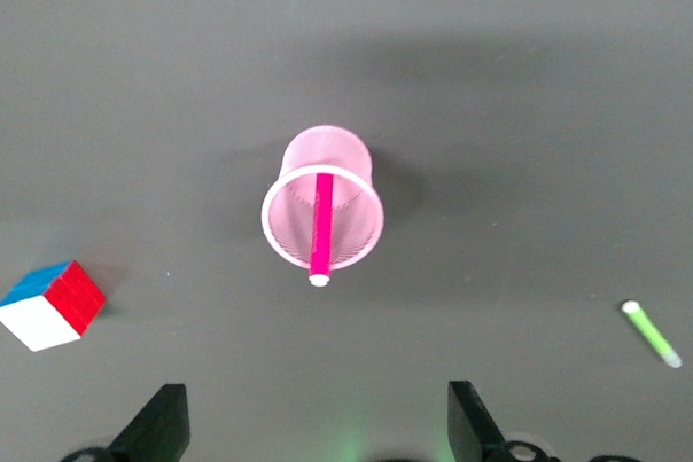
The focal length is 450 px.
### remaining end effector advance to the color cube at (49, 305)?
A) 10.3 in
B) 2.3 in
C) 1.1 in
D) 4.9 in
A

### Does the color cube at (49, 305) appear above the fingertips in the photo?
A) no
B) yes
B

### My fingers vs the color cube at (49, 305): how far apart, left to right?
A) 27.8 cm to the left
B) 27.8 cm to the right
A

